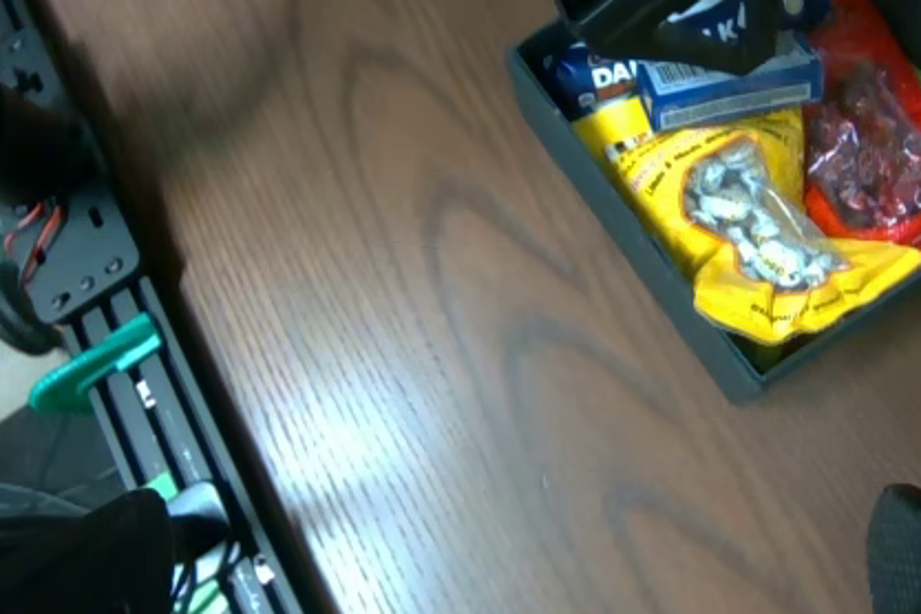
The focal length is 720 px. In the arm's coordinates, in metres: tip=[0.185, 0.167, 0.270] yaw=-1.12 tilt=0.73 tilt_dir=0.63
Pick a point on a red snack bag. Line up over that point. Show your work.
Red snack bag: pixel (917, 164)
Where the gripper would land: (595, 506)
Offset right in the image ≈ 0.150 m
Offset up in the image ≈ 0.149 m
Image right, in the arm's axes = (cos(yaw), sin(yaw)) = (cos(-1.12), sin(-1.12)) = (0.436, -0.900)
Image up, in the arm's axes = (-sin(yaw), cos(yaw)) = (0.900, 0.436)
Move = offset right * image right + offset up * image up = 0.150 * (0.436, -0.900) + 0.149 * (0.900, 0.436) = (0.200, -0.070) m
Goal = tip + move = (0.185, 0.167) + (0.200, -0.070) = (0.385, 0.097) m
Length of the move = sqrt(0.200^2 + (-0.070)^2) = 0.212 m
Lined up before the move (within 0.02 m)? 0.212 >= 0.02, so no
